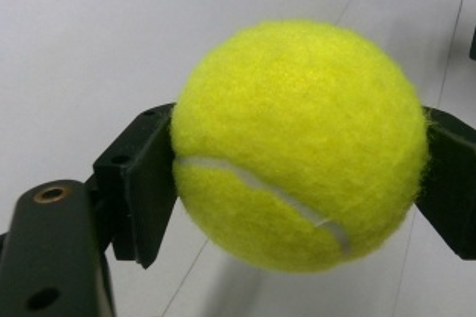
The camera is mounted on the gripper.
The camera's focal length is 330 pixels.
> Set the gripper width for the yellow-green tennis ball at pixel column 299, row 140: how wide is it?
51mm
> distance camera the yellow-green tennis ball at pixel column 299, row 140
55mm
